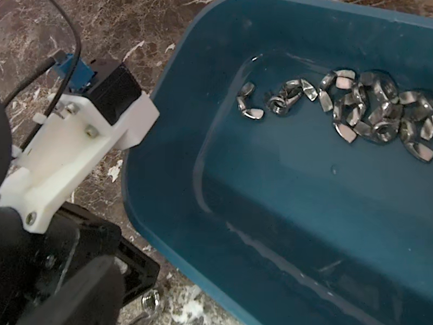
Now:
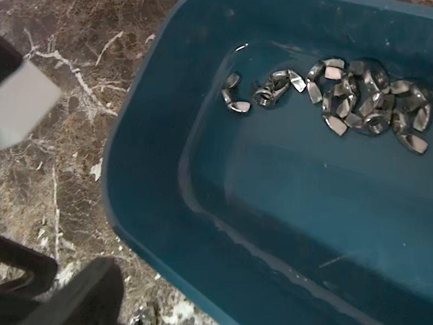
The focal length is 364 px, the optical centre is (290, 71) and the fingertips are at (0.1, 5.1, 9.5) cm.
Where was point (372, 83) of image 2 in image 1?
[381, 93]
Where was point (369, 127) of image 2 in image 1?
[377, 134]
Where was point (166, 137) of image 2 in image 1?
[183, 141]
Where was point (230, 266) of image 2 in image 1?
[242, 266]
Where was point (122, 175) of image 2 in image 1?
[141, 177]
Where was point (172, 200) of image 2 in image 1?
[186, 201]
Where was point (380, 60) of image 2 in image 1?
[390, 72]
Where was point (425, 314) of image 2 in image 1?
[428, 317]
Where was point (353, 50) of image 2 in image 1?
[363, 61]
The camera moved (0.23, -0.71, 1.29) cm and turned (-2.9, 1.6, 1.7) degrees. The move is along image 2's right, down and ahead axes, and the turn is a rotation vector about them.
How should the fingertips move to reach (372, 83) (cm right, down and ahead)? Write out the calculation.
In image 1: (381, 93)
Lens distortion: small
With the camera's turn undone = (381, 93) rotated by (2.9, -1.6, -1.7) degrees = (370, 72)
Parallax in y = 72 - 83 = -11 px
Pixels from centre = 72 - 71 = 1 px
Depth = (focal length · move down - pixels from centre · move ahead) / parallax = (364 · (-0.71) - 1 · 1.29) / (-11) = (-258.44 - 1.29) / (-11) = -259.73 / (-11) = 23.6 cm
Right of the camera = (x - centre x) · depth / focal length = (372 - 290) · 23.6 / 364 = 5.3 cm
Down from the camera = (y - centre y) · depth / focal length = (83 - 71) · 23.6 / 364 = 0.8 cm
From the fingertips = (right, down, depth) - fingertips = (5.3, 0.8, 23.6) - (0.1, 5.1, 9.5) = (5.2, -4.3, 14.1) cm
Between the fingers? no
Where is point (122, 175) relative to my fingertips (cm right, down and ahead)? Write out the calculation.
In image 1: (141, 177)
Lens distortion: small
With the camera's turn undone = (141, 177) rotated by (2.9, -1.6, -1.7) degrees = (134, 163)
Parallax in x = 134 - 122 = 12 px
Pixels from centre = 134 - 290 = -156 px
Depth = (focal length · move right - pixels from centre · move ahead) / parallax = (364 · 0.23 - (-156) · 1.29) / 12 = (83.72 - (-201.24)) / 12 = 284.96 / 12 = 23.7 cm
Right of the camera ≈ -11.0 cm
Down from the camera ≈ 6.3 cm
From the fingertips = (right, down, depth) - fingertips = (-11.0, 6.3, 23.7) - (0.1, 5.1, 9.5) = (-11.1, 1.2, 14.2) cm
Between the fingers? no
